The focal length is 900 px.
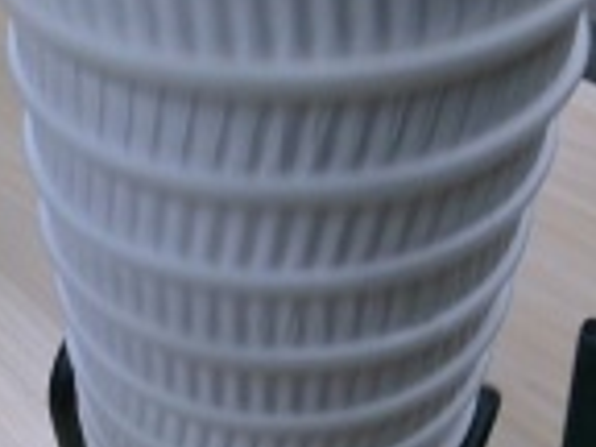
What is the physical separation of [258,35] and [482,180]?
0.118 ft

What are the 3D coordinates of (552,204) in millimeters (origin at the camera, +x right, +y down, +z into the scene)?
(106, -7, 416)

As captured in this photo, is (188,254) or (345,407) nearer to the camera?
(188,254)

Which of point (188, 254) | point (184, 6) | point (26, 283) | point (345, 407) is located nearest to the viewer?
point (184, 6)

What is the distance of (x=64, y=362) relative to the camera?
18.3cm

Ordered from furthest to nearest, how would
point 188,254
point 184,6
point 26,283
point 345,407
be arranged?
point 26,283 > point 345,407 > point 188,254 > point 184,6

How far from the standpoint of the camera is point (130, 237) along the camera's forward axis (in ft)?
0.386

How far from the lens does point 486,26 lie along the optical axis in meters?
0.103

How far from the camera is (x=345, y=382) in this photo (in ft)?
0.433

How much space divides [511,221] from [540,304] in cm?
25.7

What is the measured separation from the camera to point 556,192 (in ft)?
1.386

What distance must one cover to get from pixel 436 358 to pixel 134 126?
59 mm

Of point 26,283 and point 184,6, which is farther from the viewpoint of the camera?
point 26,283

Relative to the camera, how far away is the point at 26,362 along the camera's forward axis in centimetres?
33.9

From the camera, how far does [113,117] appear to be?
107 millimetres

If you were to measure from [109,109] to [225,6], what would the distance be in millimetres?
21

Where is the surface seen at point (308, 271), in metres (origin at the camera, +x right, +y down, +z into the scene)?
(0.001, 0.006, 0.116)

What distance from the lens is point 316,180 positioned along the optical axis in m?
0.107

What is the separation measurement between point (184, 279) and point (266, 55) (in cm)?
3.3

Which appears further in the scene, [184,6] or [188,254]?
[188,254]

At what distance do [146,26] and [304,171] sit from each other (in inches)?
0.96

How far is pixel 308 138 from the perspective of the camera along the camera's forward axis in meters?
0.104

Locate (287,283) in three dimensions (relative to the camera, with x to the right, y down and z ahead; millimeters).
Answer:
(-2, 8, 115)
